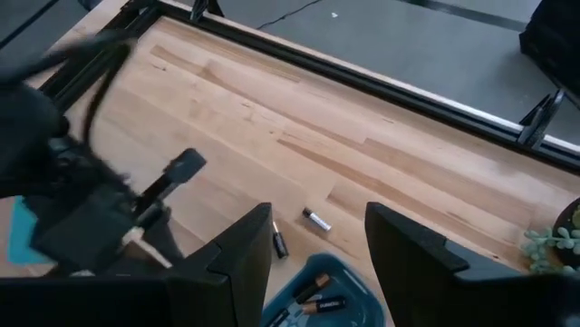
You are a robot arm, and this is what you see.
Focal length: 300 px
Imagine looking back at the camera from the far side of the scene. Would the potted succulent at (556, 241) be on your left or right compared to the copper-topped battery at (309, 290)? left
To put a marker next to the copper-topped battery at (309, 290) on the side nearest the potted succulent at (556, 241), should it go on the right or left of the copper-topped battery at (309, 290) in the photo? right
